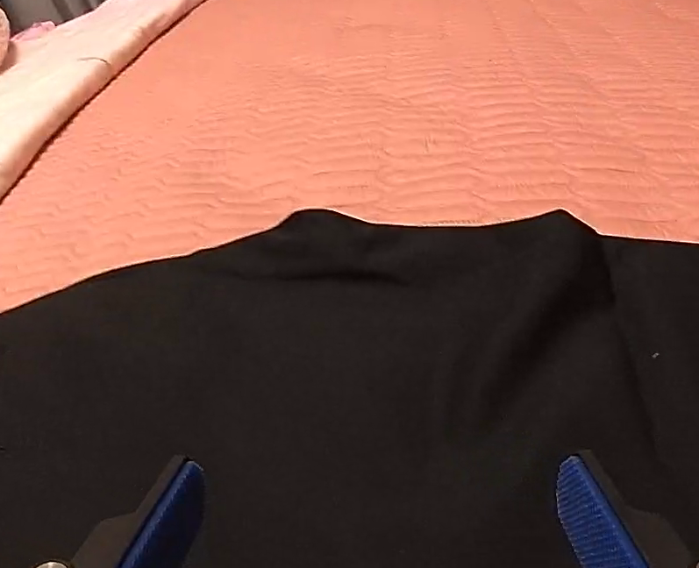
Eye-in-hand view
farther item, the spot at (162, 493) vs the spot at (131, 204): The spot at (131, 204)
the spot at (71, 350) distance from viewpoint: 0.261 m
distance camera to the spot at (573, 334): 0.212 m
